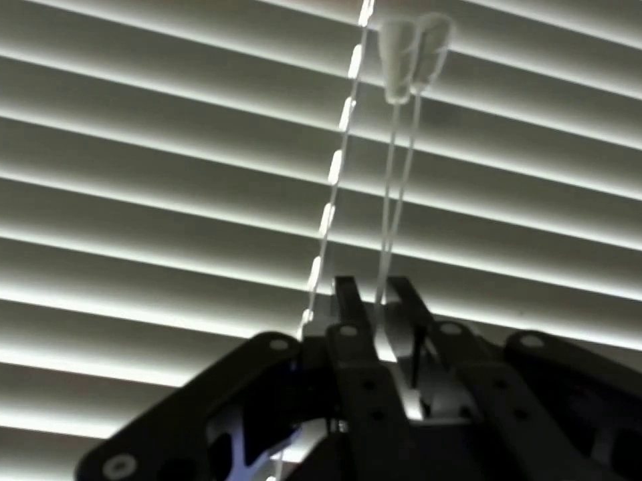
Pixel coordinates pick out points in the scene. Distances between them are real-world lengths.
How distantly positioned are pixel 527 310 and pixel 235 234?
0.419 feet

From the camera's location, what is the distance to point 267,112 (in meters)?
0.180

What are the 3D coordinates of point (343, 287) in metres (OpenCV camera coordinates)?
(0.007, 0.015, 0.158)

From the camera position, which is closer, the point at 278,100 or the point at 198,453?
the point at 198,453

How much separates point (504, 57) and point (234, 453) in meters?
0.177

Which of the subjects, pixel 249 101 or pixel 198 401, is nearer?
pixel 198 401

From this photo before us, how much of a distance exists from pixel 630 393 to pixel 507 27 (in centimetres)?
14.8

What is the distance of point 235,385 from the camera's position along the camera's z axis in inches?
4.04

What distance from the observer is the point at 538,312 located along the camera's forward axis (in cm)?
21.6

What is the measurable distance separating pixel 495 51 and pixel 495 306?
0.103 meters

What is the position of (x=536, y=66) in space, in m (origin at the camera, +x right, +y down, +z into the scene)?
(0.085, -0.070, 0.204)

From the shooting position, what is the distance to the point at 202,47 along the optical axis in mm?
172

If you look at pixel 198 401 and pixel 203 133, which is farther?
pixel 203 133

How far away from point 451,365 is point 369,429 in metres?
0.033

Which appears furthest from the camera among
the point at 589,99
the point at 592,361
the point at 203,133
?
the point at 589,99

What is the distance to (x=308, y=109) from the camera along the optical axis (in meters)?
0.184

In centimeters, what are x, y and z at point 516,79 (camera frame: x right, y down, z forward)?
(7.7, -6.4, 20.2)

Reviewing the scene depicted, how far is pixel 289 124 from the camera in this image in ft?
0.599

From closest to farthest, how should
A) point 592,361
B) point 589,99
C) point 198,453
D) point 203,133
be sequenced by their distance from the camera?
point 198,453 < point 592,361 < point 203,133 < point 589,99

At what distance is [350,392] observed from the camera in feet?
0.312

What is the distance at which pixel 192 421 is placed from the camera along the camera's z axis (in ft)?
0.300

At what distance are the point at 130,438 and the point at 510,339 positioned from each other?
91 mm

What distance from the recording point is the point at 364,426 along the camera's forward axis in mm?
86
